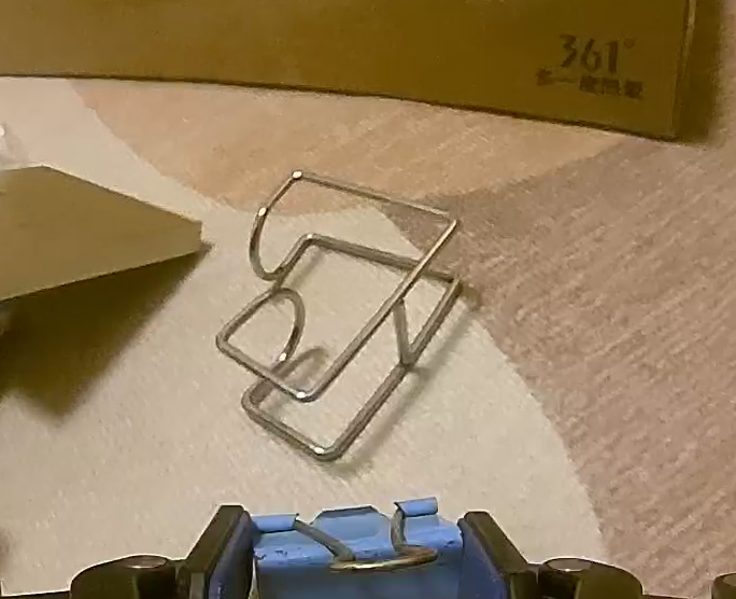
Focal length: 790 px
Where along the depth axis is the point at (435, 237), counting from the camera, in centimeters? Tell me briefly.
That's 23.8 centimetres.
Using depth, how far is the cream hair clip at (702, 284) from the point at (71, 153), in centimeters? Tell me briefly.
There isn't a cream hair clip in this view.
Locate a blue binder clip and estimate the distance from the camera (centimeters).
(357, 567), 12.8 centimetres
